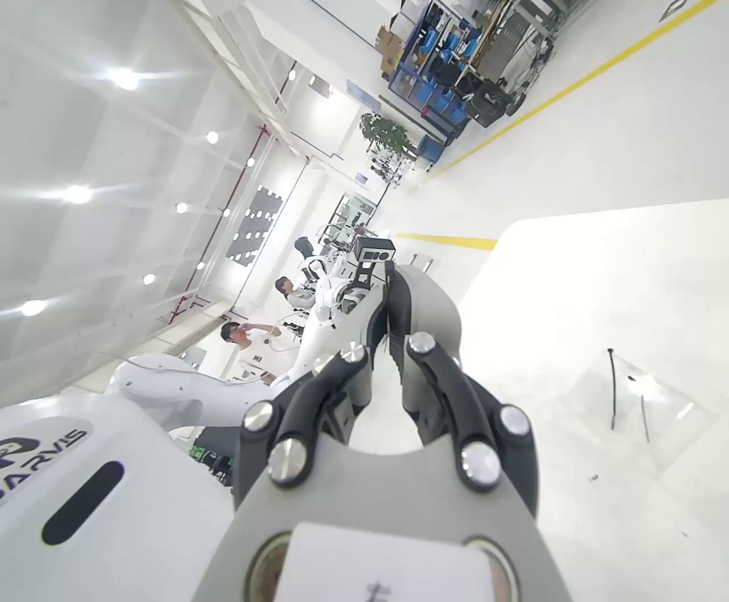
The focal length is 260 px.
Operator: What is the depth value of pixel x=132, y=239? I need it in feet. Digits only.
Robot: 16.0
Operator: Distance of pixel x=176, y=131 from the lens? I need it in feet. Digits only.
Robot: 15.3
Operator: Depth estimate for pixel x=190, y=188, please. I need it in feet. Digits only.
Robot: 18.3
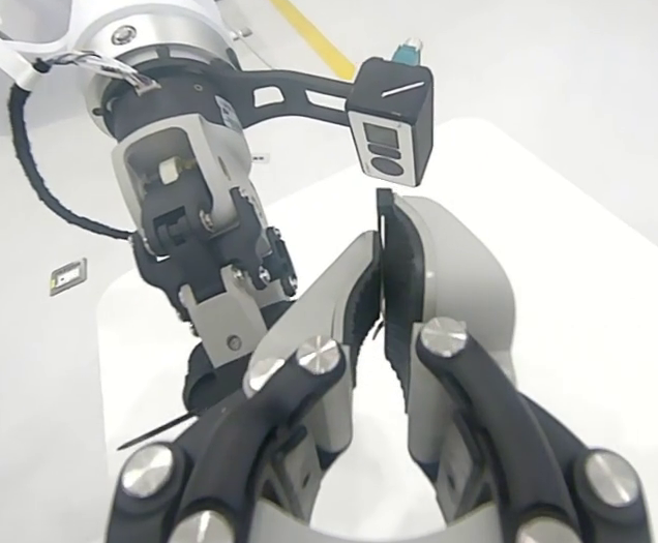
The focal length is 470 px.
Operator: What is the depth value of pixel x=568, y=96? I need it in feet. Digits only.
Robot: 5.3
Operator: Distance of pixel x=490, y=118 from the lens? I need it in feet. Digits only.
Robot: 5.5
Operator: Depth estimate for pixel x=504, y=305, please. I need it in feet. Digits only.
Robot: 0.3
